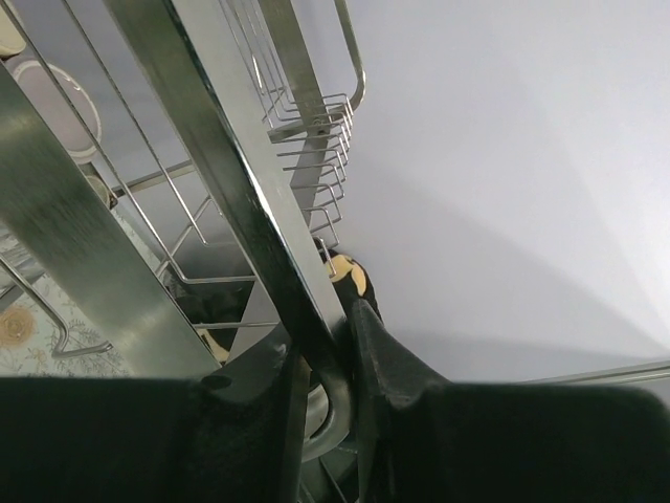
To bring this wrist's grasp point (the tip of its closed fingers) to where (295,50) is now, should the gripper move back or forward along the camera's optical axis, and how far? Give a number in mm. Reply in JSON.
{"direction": "forward", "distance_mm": 256}

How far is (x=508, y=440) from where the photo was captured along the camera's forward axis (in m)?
0.031

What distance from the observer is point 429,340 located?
88.3cm

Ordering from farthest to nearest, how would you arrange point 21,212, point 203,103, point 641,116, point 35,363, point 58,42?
1. point 641,116
2. point 58,42
3. point 35,363
4. point 21,212
5. point 203,103

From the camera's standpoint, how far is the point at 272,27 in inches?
15.43

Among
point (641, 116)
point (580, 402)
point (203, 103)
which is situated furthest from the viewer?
point (641, 116)

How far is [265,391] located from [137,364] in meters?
0.088

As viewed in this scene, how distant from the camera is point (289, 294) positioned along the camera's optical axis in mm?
96

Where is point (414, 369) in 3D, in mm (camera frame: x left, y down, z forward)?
(-16, 23, 84)

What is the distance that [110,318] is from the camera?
12.5 centimetres

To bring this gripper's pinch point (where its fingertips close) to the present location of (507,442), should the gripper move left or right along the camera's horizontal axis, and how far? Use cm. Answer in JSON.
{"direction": "right", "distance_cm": 1.7}

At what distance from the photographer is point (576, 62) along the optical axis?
1.581 ft

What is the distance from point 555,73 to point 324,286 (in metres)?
0.524

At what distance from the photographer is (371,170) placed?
60.0 centimetres

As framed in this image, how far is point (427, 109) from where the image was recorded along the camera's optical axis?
535 millimetres

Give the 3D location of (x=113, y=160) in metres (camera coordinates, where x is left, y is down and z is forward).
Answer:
(0.324, -0.139, 0.584)

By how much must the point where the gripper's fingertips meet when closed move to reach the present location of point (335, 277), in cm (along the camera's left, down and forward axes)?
(-0.1, 1.2, 48.4)

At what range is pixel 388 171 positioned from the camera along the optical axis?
0.601 m

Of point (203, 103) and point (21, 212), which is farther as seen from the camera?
point (21, 212)

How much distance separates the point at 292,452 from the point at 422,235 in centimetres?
62.1

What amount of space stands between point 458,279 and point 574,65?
38.4 centimetres

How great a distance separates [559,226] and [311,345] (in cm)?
66.1

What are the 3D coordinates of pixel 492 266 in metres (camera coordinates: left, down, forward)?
(-0.276, 0.017, 0.722)

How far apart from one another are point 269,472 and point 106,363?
565 mm

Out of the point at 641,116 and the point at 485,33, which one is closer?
the point at 485,33

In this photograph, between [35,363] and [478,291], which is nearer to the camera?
[35,363]

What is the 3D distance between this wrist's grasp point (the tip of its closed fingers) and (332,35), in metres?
0.429
